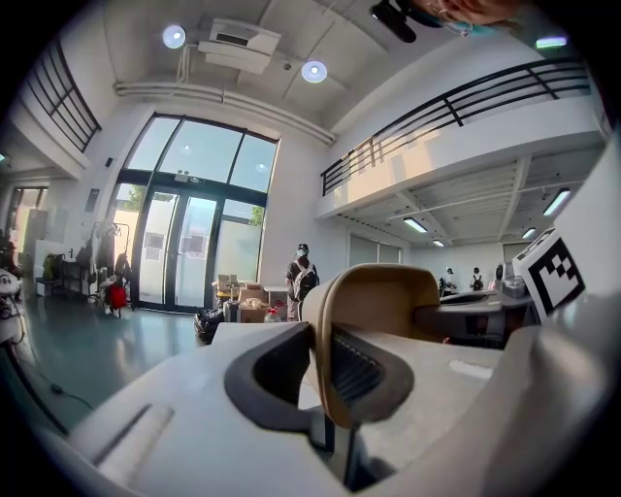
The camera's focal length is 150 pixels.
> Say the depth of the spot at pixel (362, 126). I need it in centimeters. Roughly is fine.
254 cm.
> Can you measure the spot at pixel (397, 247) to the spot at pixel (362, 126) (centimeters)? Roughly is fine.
430 cm.
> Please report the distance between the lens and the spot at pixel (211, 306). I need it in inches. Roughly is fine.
93 in.
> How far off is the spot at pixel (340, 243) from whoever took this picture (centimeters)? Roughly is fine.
369 cm.
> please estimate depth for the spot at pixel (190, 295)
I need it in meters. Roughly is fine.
2.21 m.
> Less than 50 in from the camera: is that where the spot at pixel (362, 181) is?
No.
